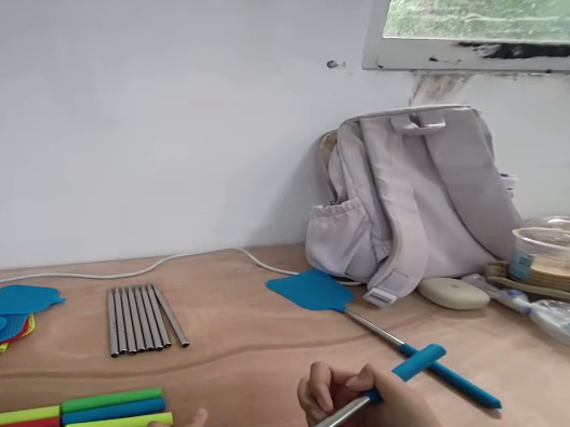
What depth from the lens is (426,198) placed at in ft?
2.22

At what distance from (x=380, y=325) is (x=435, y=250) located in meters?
0.22

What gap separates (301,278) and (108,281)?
12.39 inches

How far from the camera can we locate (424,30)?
778 millimetres

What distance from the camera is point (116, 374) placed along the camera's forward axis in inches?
12.83

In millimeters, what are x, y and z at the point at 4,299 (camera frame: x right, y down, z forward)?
(-393, 169, 399)

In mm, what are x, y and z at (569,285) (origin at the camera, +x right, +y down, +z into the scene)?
(356, 129, 620)

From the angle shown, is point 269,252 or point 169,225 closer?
point 169,225

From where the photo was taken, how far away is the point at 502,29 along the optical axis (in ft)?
2.84

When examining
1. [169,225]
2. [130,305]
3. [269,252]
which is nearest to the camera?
[130,305]

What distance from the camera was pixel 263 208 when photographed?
27.81 inches

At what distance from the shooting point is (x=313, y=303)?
1.746 ft

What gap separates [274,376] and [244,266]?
27.2 centimetres

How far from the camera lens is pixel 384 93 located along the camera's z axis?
0.73 metres

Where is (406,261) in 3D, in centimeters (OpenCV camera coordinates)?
(15.2, 8.7, 55.6)

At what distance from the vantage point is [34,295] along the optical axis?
426mm

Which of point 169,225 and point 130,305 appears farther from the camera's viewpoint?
point 169,225

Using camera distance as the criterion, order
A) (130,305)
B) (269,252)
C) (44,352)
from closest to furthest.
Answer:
(44,352), (130,305), (269,252)

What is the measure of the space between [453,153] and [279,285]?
0.39 m

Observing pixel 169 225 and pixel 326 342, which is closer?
pixel 326 342

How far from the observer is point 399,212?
1.940 feet

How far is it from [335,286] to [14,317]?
18.48 inches

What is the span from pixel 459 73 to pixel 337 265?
21.58 inches
